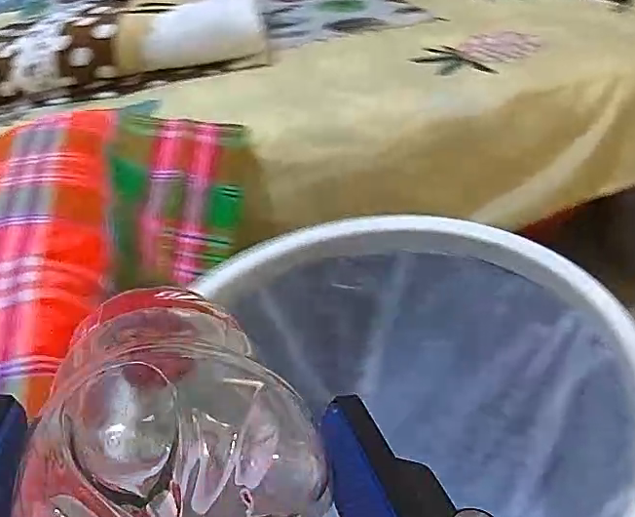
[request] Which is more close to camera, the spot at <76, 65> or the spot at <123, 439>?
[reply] The spot at <123, 439>
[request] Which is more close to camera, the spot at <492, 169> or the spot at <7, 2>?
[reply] The spot at <492, 169>
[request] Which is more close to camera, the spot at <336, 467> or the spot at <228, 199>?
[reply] The spot at <336, 467>
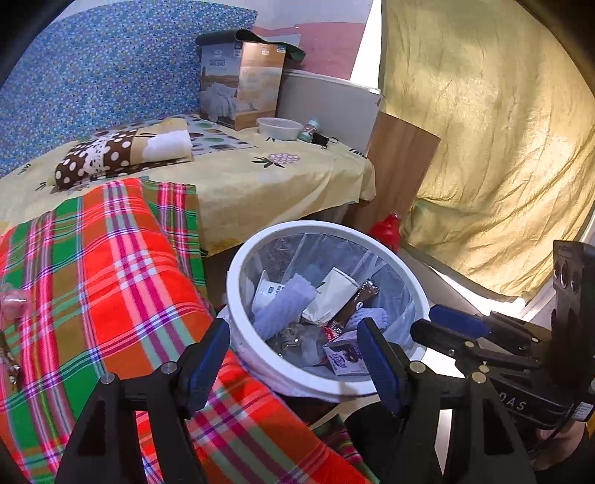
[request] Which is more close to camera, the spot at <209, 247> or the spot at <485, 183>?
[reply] The spot at <209, 247>
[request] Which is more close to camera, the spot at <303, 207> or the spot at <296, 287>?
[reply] The spot at <296, 287>
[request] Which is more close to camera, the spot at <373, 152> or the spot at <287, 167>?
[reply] The spot at <287, 167>
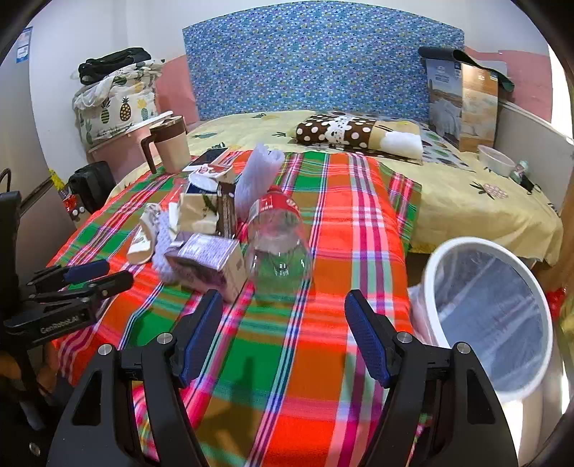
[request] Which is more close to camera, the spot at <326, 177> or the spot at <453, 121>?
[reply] The spot at <326, 177>
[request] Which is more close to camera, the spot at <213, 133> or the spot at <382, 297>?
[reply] The spot at <382, 297>
